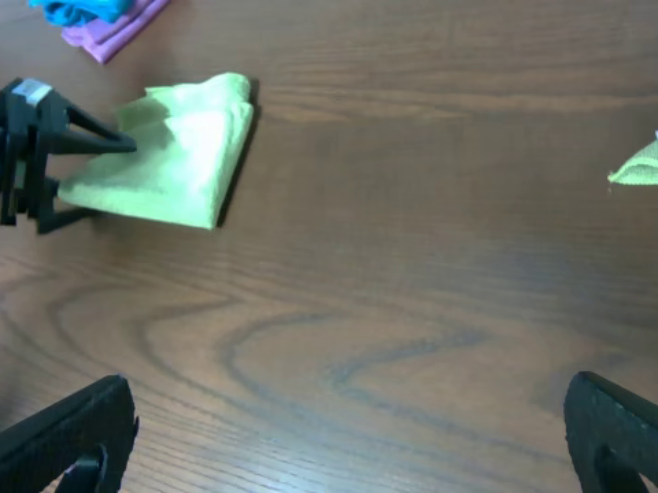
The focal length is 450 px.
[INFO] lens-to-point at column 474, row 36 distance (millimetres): 393
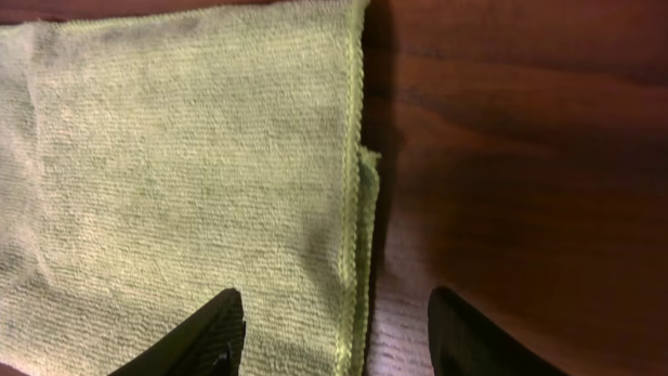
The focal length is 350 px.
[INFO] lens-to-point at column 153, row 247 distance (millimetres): 139
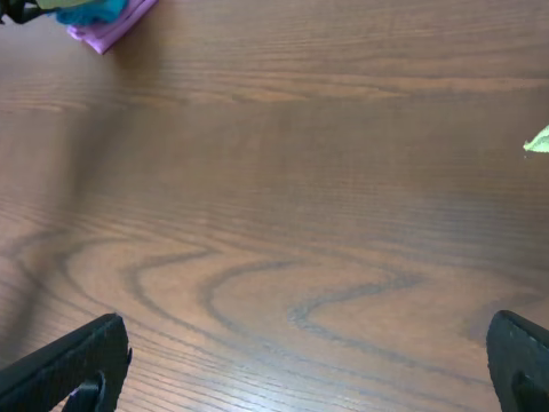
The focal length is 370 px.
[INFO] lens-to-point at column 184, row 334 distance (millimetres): 350
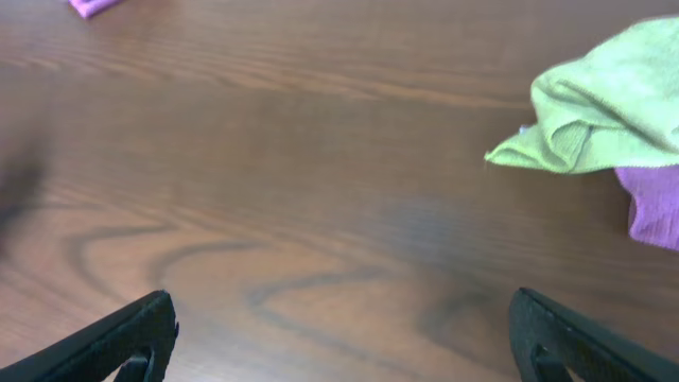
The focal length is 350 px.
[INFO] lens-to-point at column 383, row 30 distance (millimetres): 411
